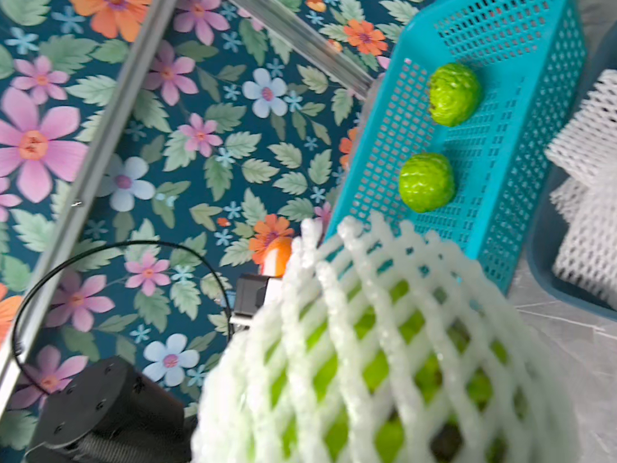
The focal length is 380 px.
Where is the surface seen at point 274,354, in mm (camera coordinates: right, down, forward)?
(-6, 21, 70)

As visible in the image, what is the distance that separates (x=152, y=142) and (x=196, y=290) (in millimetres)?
257

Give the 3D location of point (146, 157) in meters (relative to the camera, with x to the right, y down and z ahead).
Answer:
(-0.270, -0.116, 0.712)

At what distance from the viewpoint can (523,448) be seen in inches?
2.19

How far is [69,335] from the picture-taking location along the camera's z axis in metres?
0.671

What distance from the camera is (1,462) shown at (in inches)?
24.71

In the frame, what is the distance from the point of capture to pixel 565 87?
0.344 metres

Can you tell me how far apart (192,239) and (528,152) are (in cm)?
59.8

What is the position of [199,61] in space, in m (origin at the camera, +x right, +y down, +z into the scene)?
(-0.188, -0.286, 0.746)

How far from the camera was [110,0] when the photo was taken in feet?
2.242

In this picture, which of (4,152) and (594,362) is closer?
(594,362)

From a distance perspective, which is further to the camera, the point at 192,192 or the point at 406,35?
the point at 192,192

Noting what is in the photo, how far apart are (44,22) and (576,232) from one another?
757 mm

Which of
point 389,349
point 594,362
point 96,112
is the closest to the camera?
point 389,349

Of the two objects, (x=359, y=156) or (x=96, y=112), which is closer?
(x=359, y=156)

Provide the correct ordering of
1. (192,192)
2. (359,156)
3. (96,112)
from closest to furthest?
(359,156) → (96,112) → (192,192)

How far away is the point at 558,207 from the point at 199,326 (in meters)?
0.654

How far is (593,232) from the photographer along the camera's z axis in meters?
0.249

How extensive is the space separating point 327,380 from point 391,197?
50.1 cm

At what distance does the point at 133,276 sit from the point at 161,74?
12.98 inches

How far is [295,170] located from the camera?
0.833 metres

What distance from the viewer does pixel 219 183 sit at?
0.766 m

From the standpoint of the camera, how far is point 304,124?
0.839m
